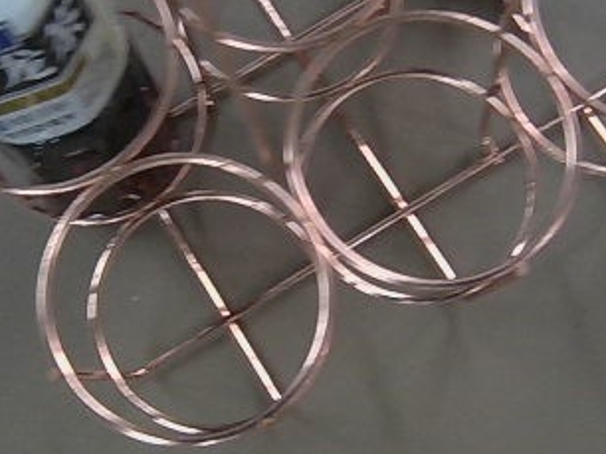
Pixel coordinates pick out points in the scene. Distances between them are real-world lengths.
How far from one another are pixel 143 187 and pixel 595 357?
19.9cm

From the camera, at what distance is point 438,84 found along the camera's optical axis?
15.62 inches

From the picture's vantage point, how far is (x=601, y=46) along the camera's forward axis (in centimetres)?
40.0

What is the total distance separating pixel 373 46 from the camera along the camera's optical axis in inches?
15.74

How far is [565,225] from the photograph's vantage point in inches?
15.24

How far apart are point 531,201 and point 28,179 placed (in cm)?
20.5

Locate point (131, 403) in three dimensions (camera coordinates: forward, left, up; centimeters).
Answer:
(37.4, 7.0, -7.2)

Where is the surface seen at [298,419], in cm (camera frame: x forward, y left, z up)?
(37.4, 0.2, -7.8)

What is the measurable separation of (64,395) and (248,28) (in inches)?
6.84

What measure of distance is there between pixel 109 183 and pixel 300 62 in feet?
0.320

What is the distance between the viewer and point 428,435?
1.225 feet

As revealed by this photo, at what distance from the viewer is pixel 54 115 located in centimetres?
31.1

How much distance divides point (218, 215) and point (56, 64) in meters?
0.117

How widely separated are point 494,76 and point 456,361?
4.82 inches

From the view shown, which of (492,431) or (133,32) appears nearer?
(492,431)

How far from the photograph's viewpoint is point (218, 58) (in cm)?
39.8

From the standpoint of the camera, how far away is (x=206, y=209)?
386 mm

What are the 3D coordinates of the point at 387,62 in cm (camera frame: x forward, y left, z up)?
(39.9, -3.6, 7.1)

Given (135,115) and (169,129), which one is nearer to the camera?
(135,115)

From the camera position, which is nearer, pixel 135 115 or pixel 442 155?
pixel 135 115

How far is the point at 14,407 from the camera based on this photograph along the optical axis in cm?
37.4
